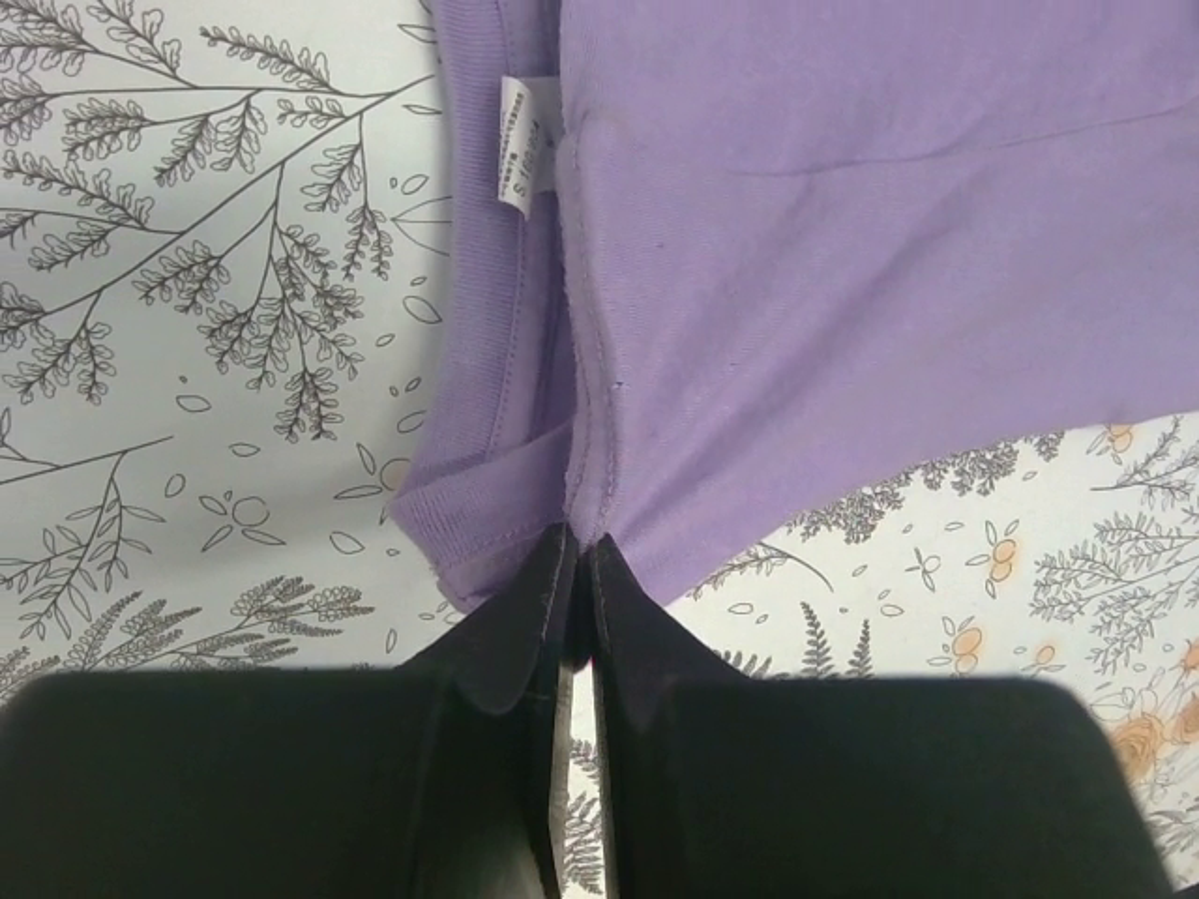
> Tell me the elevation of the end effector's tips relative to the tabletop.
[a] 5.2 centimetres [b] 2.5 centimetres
a
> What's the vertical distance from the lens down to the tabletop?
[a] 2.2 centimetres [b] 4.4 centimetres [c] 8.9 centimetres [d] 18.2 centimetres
d
